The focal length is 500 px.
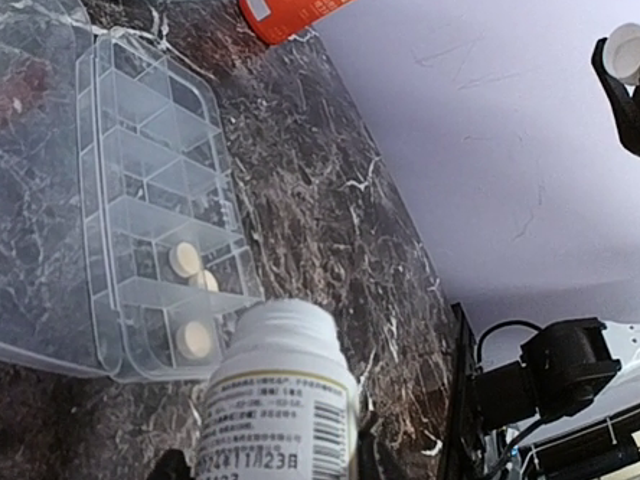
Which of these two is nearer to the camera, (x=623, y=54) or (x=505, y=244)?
(x=623, y=54)

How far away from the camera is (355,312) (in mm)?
315

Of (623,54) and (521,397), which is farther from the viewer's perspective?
(521,397)

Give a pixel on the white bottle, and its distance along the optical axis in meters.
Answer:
(277,427), 0.083 meters

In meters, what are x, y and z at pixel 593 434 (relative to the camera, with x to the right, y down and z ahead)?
(0.430, 0.305, 0.657)

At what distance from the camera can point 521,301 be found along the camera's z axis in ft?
2.199

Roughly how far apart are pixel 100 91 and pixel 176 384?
10.0 cm

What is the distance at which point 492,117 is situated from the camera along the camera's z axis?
0.625 m

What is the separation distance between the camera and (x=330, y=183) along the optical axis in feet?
1.234

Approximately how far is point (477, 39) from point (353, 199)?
0.354 metres

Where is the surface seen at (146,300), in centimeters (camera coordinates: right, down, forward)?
(-4.8, 1.7, 13.1)

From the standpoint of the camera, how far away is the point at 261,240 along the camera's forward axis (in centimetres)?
24.1

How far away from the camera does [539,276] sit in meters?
0.654

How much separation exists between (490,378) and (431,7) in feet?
1.548

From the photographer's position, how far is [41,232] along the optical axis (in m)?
0.123

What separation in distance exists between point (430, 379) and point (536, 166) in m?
0.361

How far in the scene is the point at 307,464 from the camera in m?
0.079

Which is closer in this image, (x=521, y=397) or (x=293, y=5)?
(x=293, y=5)
